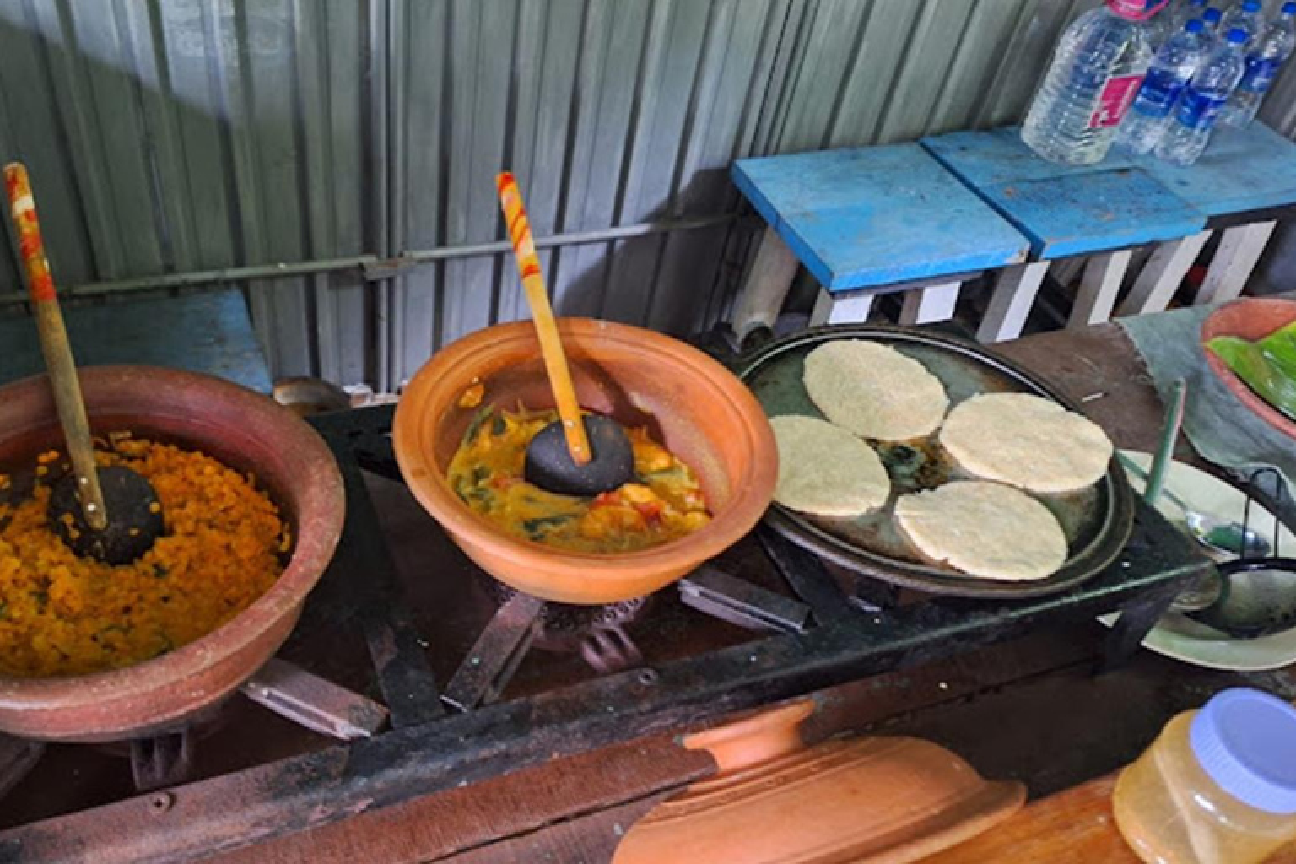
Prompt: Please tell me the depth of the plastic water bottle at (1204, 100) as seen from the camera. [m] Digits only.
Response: 2.234

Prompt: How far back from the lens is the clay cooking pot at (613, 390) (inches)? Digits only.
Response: 53.8

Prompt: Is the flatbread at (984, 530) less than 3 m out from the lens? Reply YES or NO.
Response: YES

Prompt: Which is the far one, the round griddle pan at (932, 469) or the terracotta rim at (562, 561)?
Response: round griddle pan

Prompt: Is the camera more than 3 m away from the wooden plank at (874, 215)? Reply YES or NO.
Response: NO

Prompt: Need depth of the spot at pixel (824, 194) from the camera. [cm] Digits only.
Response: 212.6

